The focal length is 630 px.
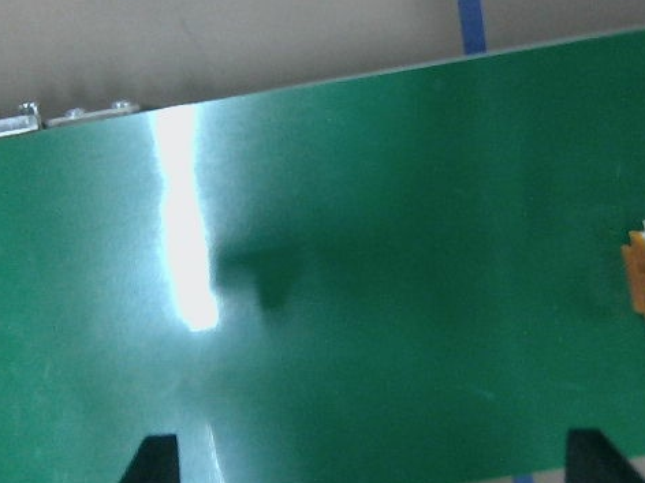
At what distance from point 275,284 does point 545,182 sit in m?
0.10

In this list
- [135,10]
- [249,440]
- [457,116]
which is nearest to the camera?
[457,116]

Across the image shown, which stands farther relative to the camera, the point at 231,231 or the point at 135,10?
the point at 135,10

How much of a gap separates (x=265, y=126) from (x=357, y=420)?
0.11 meters

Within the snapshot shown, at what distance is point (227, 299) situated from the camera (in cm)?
23.1

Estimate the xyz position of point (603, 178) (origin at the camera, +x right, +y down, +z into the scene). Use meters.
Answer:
(0.099, -0.023, 0.223)

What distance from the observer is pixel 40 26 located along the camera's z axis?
0.928 feet

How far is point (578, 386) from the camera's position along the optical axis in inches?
9.38

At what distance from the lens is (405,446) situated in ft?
0.80

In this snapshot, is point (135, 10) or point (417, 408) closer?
point (417, 408)

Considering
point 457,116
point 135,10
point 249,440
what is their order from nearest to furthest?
point 457,116 < point 249,440 < point 135,10

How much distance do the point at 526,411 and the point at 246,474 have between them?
10.8 cm

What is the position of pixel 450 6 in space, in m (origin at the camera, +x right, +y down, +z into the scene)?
(0.058, -0.107, 0.283)

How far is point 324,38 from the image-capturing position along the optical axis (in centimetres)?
28.5

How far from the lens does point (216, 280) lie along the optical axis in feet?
0.75

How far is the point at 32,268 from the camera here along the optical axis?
0.23 metres

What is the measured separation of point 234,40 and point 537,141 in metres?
0.14

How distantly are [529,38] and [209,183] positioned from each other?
0.543ft

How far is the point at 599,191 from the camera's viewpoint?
22.4 centimetres

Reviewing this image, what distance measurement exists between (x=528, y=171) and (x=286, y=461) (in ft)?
0.46

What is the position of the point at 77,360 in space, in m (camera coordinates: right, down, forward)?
(-0.090, 0.044, 0.233)

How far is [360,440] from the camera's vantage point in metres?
0.24

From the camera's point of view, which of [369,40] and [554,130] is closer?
[554,130]
